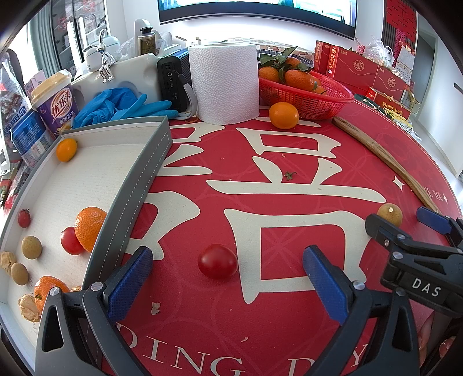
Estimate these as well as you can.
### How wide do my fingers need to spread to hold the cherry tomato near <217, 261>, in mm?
I'd estimate 23 millimeters.

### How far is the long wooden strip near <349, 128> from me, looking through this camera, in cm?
About 20 centimeters.

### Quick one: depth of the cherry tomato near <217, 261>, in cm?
Estimated at 9 centimeters.

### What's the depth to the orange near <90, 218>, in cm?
Roughly 9 centimeters from the viewpoint.

